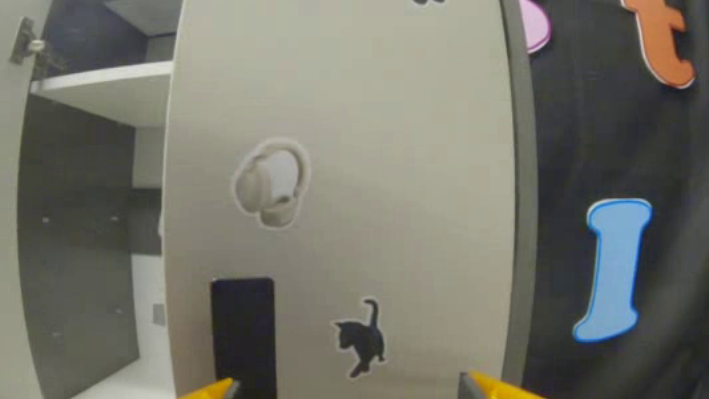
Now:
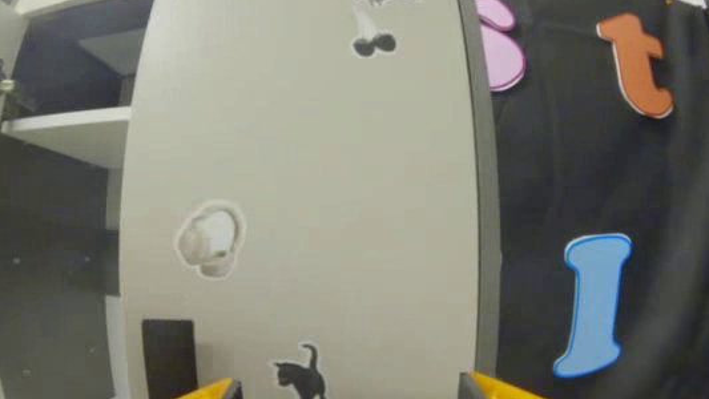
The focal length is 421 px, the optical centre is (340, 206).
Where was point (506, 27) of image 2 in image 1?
out of view
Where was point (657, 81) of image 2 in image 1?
[679, 53]
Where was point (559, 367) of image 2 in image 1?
[578, 331]
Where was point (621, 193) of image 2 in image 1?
[643, 160]
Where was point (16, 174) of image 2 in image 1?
[46, 133]
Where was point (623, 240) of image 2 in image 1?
[643, 205]
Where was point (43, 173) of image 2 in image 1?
[72, 132]
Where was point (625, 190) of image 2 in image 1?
[647, 157]
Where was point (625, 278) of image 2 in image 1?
[645, 244]
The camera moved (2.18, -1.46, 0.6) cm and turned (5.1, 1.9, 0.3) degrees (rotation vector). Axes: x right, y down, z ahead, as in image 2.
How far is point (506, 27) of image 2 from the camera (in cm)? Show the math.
Match in image 1: out of view, so can't triangulate
Estimated depth ≈ 68.3 cm
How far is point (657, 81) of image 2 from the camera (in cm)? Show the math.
Match in image 1: (679, 53)
Lens distortion: too large to triangulate
Estimated depth ≈ 66.3 cm
